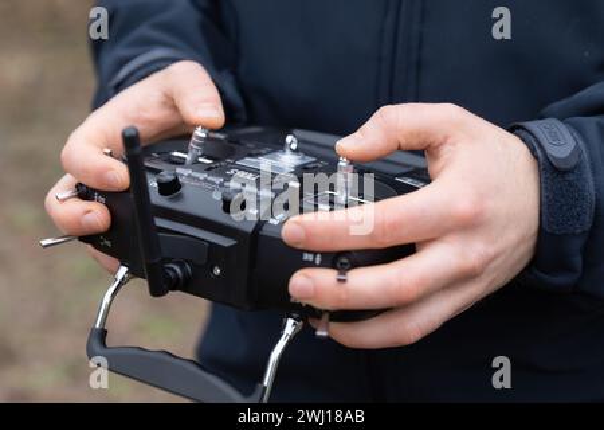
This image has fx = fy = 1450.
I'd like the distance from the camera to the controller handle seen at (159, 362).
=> 70.6 cm
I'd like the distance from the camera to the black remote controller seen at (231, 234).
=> 70.6 cm
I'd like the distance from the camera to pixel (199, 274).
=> 72.1 cm
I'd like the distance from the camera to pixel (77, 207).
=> 76.5 cm
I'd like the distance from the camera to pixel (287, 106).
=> 86.8 cm
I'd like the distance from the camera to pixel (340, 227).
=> 67.8 cm
